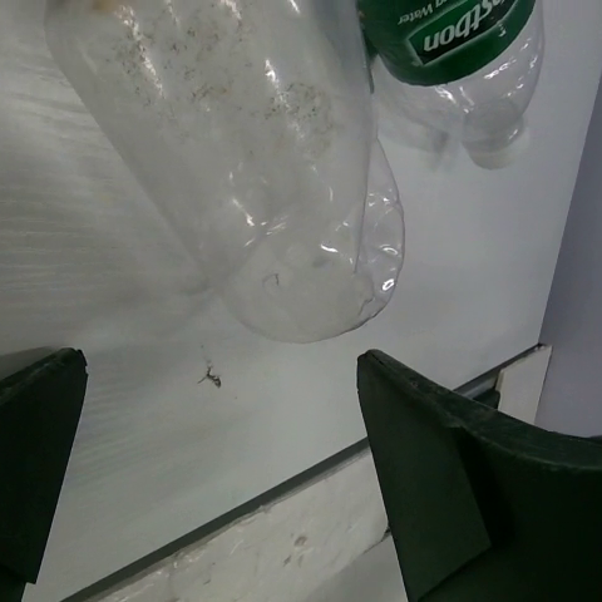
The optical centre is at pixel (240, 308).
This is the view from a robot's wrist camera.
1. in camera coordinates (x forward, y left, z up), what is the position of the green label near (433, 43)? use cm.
(18.3, -7.3, 10.0)
